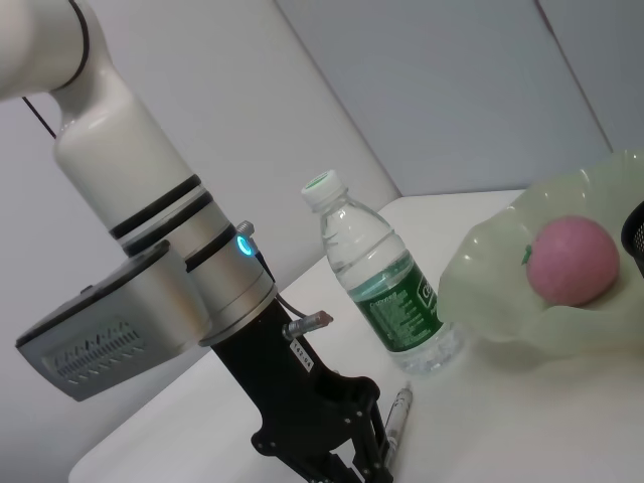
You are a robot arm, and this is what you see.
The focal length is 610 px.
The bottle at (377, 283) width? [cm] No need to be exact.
Approximately 6 centimetres.

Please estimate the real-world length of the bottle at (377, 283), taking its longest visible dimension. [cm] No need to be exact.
Approximately 18 centimetres.

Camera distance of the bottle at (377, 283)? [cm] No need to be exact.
Approximately 47 centimetres.

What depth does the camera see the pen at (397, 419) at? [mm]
Approximately 446 millimetres.

